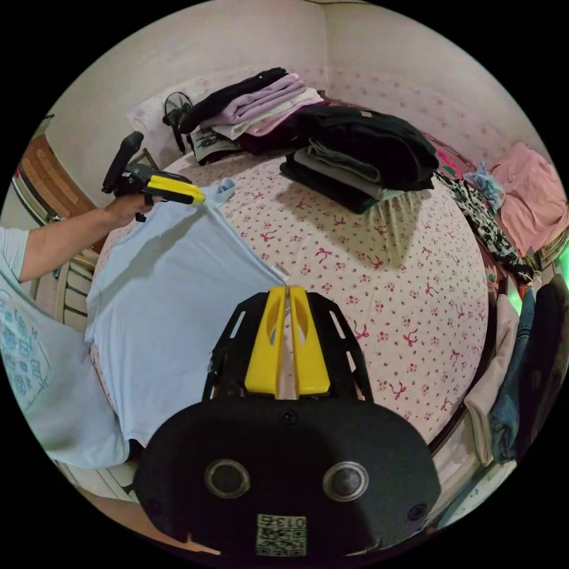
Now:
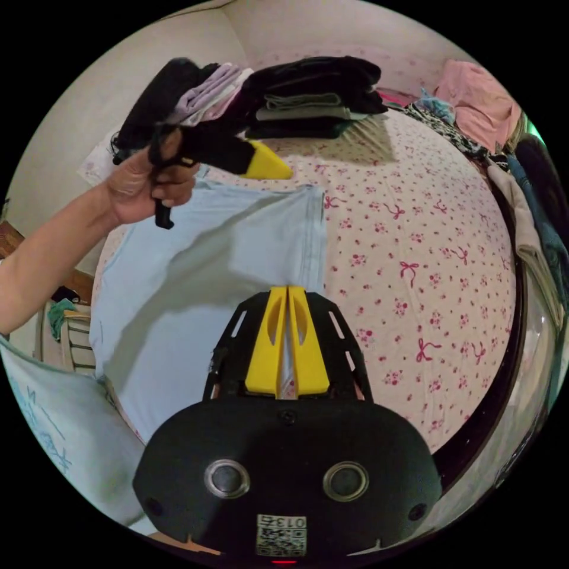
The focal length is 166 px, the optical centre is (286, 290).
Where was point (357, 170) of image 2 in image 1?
[354, 271]
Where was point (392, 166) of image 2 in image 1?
[392, 275]
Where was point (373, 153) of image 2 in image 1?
[384, 250]
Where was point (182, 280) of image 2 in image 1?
[173, 309]
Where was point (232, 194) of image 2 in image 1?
[237, 245]
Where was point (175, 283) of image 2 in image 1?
[168, 308]
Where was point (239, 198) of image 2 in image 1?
[240, 253]
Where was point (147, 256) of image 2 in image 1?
[153, 262]
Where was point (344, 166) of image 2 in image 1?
[345, 260]
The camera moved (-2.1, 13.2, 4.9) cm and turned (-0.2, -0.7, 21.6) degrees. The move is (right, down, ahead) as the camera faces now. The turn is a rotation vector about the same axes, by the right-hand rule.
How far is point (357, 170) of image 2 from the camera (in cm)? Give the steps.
In image 1: (354, 271)
Lens distortion: too large to triangulate
Depth ~ 23.4 cm
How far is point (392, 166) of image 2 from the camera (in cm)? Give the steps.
In image 1: (392, 275)
Lens distortion: too large to triangulate
Depth ~ 22.3 cm
